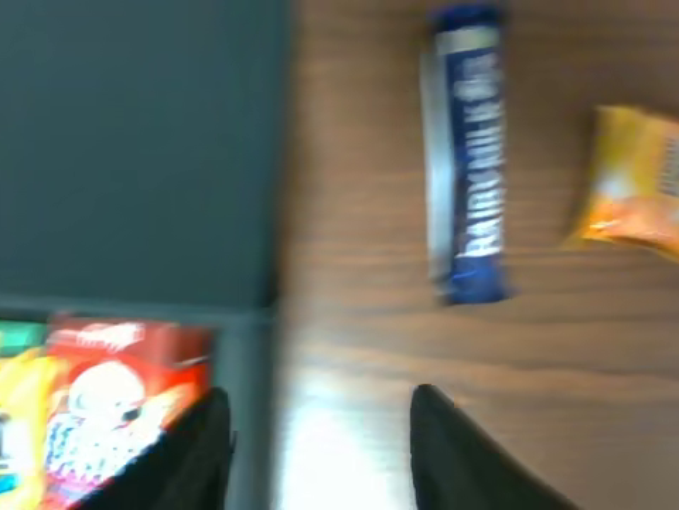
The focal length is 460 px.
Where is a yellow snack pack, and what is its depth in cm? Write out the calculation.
Position in the image: (659, 165)
Edges: (649, 247), (677, 121)
Span in pixels = sqrt((677 - 649)**2 + (247 - 121)**2) = 129 px
True span ~ 6.0 cm
Distance = focal length * true span / span in pixels = 460 * 6.0 / 129 = 21.4 cm
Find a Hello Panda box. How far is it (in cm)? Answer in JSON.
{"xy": [130, 361], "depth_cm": 21.3}
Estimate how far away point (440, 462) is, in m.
0.069
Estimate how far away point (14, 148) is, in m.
0.210
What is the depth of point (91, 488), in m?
0.218
